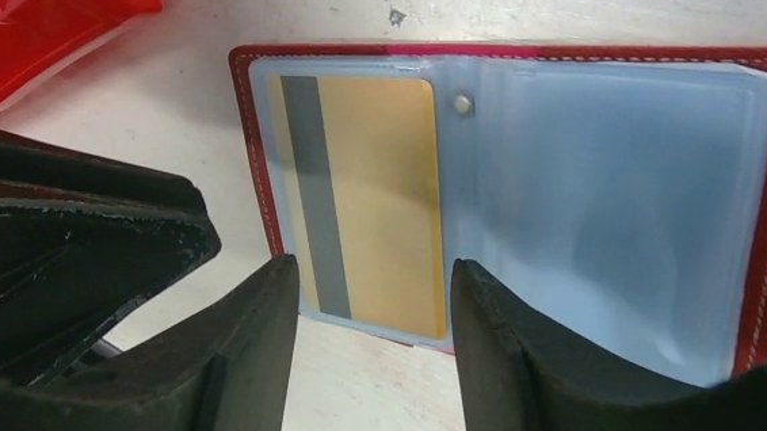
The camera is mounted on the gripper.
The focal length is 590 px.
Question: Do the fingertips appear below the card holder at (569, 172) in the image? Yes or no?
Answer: Yes

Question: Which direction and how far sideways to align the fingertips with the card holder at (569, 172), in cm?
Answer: 5.1cm to the right

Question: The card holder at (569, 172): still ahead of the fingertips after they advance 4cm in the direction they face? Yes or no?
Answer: No

